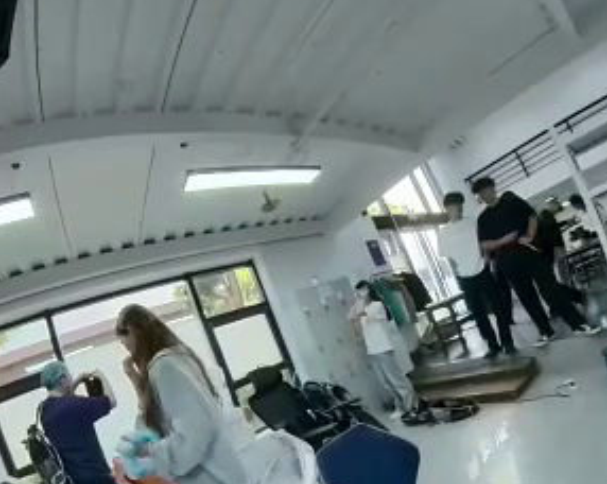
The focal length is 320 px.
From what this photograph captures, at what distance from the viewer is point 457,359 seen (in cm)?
360.0

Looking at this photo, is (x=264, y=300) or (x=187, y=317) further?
(x=264, y=300)

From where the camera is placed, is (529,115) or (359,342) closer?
(359,342)

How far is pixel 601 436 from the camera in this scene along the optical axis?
1.23 metres

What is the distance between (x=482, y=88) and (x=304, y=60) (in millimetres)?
1950

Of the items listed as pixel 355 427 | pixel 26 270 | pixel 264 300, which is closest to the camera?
pixel 355 427

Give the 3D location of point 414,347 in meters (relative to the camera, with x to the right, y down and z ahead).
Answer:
(1.670, 1.493, 4.394)

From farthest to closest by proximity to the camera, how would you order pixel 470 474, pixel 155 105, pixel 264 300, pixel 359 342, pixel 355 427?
pixel 264 300, pixel 359 342, pixel 155 105, pixel 470 474, pixel 355 427

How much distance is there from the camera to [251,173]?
8.347 feet

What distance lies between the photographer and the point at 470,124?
3240 mm

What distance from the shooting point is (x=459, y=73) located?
9.203ft

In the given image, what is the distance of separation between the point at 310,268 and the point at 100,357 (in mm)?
2984

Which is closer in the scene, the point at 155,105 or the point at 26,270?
the point at 155,105

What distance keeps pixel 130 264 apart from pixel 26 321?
1350 mm

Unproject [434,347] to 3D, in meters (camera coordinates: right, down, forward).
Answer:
(2.020, 1.524, 4.483)

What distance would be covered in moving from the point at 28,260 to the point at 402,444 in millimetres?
3552

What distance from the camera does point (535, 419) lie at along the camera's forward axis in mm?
1791

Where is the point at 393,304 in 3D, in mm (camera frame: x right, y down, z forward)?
(1288, 849, 4403)

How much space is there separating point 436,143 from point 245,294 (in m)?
2.98

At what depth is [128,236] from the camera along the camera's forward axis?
3.29 m

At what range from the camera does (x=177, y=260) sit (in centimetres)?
383.1

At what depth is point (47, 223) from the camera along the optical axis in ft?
7.96

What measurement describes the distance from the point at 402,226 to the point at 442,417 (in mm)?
3810
